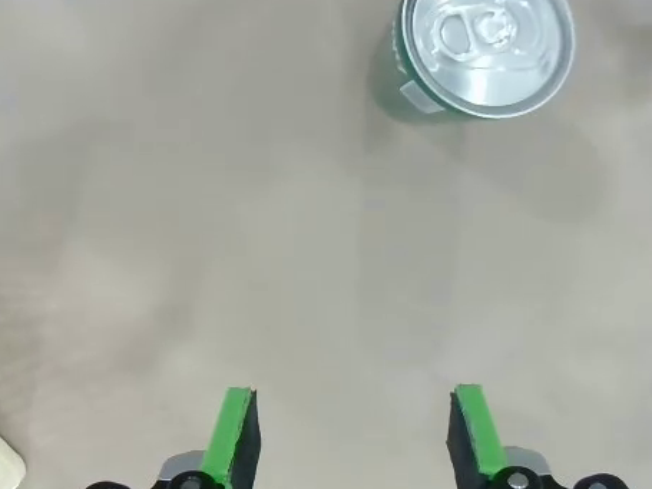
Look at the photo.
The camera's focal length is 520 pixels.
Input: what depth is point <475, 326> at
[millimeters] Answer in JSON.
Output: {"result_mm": 291}
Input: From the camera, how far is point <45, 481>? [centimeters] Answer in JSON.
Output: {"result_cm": 32.1}
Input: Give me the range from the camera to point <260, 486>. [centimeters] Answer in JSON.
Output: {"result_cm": 31.7}
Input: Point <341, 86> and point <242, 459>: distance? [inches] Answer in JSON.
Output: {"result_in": 7.9}
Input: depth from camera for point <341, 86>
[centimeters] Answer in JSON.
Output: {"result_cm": 26.3}
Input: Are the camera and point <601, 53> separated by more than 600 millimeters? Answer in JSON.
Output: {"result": false}
